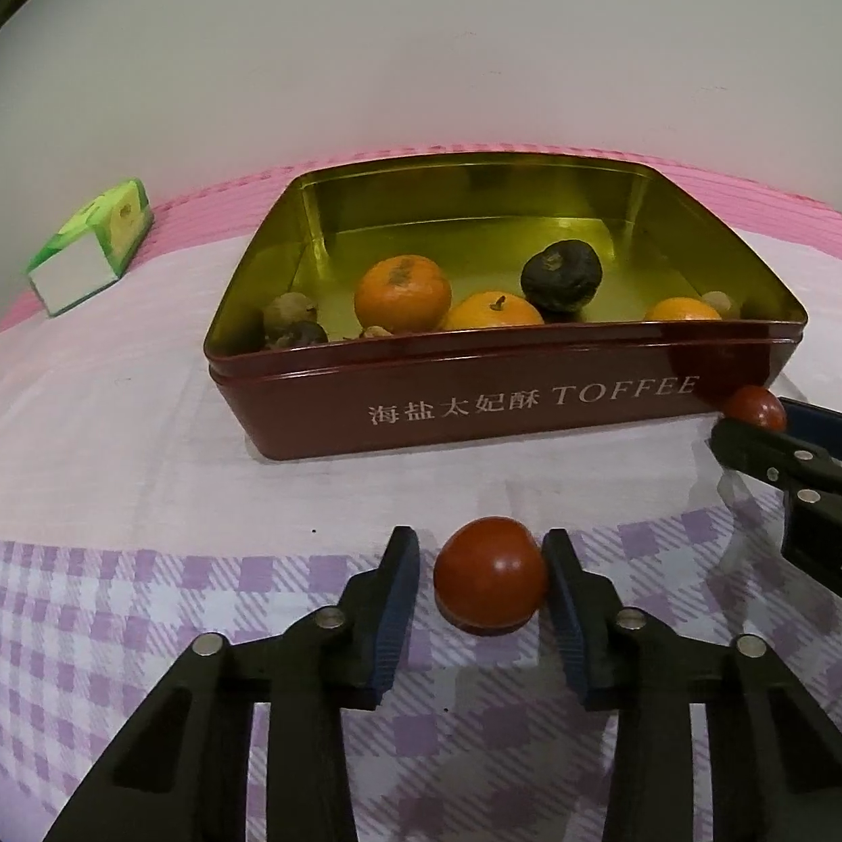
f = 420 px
**Question:** For my lab report, what is the width of the red tomato @ (489, 569)?
[A] 6 cm [B] 3 cm
**Answer:** B

**Question:** which one is more distant the dark wrinkled fruit @ (560, 279) or the red tomato @ (489, 569)
[A] the dark wrinkled fruit [B] the red tomato
**Answer:** A

**Question:** Report the point-to-point distance between the dark wrinkled fruit @ (560, 279) and the red tomato @ (489, 569).
[A] 28 cm [B] 13 cm
**Answer:** B

